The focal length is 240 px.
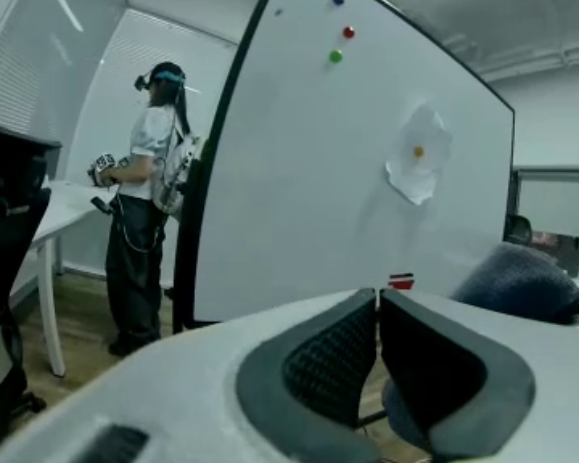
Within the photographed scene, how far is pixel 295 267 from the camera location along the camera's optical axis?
1.863 ft

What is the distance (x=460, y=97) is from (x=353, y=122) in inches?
19.66

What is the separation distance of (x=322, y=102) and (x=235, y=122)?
20.0 cm

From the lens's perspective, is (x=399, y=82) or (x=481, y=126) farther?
(x=481, y=126)

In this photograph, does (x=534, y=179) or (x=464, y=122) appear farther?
(x=534, y=179)

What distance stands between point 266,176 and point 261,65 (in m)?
0.236

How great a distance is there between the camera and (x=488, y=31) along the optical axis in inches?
62.13

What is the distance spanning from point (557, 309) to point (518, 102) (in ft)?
10.094

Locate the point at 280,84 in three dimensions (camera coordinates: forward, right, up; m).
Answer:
(0.469, -0.035, 0.308)

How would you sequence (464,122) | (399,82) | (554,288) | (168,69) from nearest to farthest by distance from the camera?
(554,288), (399,82), (464,122), (168,69)

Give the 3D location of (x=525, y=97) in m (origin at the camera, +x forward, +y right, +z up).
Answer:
(1.486, 2.447, 1.367)

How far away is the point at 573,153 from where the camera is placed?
3.671 feet

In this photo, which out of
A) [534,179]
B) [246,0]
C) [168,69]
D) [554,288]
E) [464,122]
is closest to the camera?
[554,288]

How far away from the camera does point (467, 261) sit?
0.777 meters

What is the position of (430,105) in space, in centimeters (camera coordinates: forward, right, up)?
(58.8, 41.9, 38.6)

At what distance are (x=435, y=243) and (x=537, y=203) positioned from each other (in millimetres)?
2173

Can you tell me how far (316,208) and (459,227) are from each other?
56.1 centimetres

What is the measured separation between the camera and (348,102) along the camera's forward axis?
20.34 inches

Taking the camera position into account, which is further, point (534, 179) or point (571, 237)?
point (534, 179)

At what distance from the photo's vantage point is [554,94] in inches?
46.14

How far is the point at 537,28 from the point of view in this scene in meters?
1.043

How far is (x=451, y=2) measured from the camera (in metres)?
1.568

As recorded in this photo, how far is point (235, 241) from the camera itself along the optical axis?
20.43 inches
